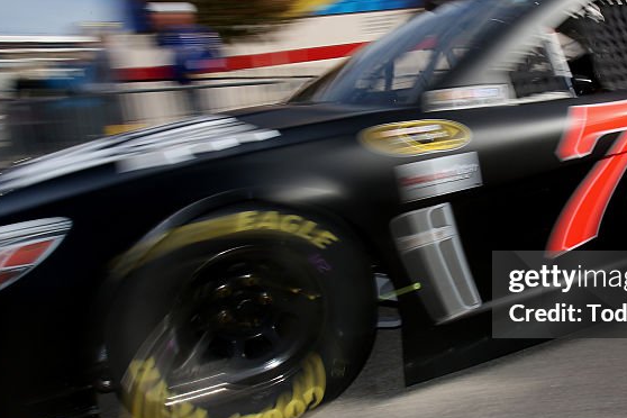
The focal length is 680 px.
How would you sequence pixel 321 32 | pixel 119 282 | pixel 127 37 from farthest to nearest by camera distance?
pixel 321 32
pixel 127 37
pixel 119 282

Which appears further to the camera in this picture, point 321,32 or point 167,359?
point 321,32

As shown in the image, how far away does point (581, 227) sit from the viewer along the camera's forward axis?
7.23 feet

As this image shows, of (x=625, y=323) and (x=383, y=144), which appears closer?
(x=383, y=144)

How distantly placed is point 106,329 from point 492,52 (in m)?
1.48

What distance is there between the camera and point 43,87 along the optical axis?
8508 mm

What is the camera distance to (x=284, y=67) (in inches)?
926

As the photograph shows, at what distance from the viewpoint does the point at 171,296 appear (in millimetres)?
1861

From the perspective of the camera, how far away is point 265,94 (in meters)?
8.46

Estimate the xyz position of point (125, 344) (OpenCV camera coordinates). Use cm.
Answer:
(-48, 35, 184)

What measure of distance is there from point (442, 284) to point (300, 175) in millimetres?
552

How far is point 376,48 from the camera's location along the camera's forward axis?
2.97 meters

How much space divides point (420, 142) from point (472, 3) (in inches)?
37.0

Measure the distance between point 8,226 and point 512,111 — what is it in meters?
1.52

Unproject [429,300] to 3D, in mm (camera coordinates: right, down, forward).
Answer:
(354, 276, 2063)

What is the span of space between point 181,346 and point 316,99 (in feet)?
4.13

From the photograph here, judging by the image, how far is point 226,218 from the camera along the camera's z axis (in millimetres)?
1870

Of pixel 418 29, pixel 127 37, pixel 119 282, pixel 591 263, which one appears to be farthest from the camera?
pixel 127 37

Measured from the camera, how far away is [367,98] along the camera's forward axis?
246 centimetres

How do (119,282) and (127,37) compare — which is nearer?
(119,282)

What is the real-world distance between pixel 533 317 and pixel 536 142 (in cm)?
58

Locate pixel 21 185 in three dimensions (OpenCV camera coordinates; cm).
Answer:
(-83, -7, 206)

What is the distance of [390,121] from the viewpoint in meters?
2.13
